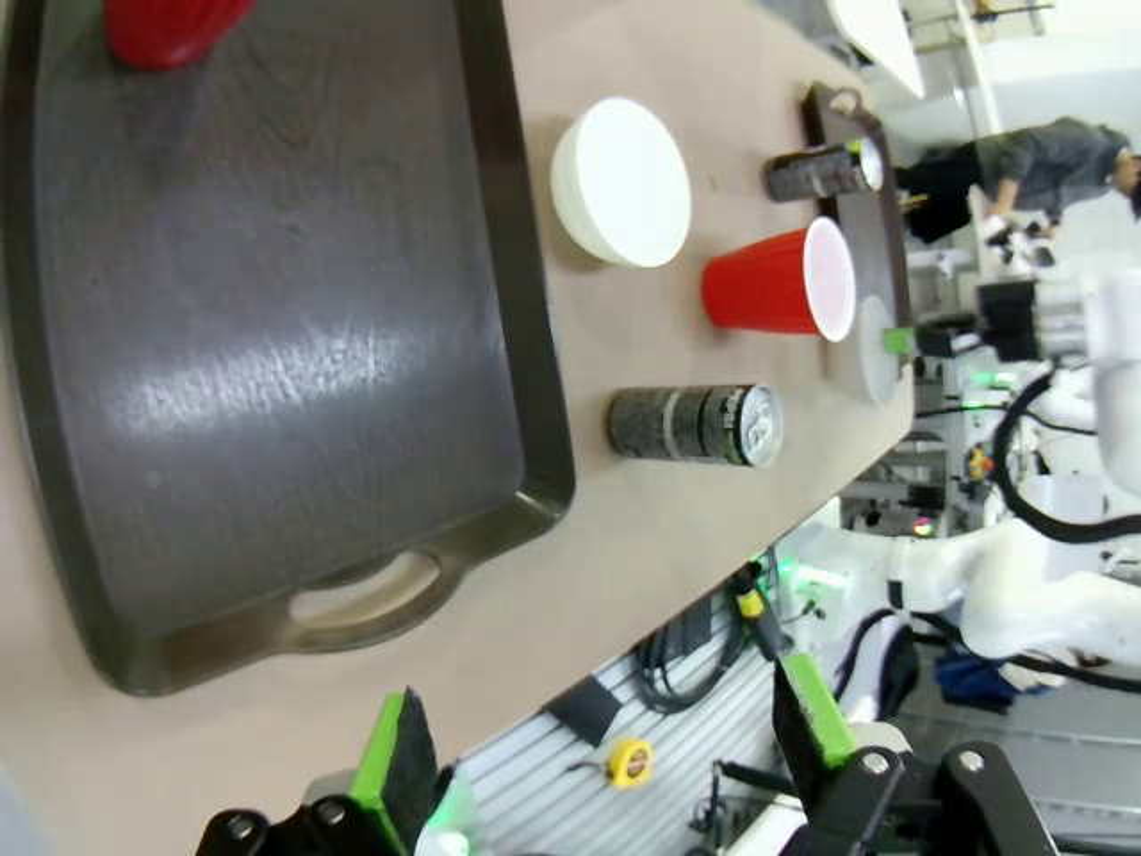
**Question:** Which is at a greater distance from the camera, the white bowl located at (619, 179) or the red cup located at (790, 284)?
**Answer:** The red cup is more distant.

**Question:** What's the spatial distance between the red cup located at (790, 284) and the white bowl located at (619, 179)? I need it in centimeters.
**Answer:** The distance is about 15.9 centimeters.

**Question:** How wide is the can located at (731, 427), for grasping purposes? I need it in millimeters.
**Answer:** Maybe 46 millimeters.

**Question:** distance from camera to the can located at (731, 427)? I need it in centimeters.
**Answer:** It's 37.6 centimeters away.

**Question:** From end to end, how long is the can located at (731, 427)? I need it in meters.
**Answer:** It measures roughly 0.118 meters.

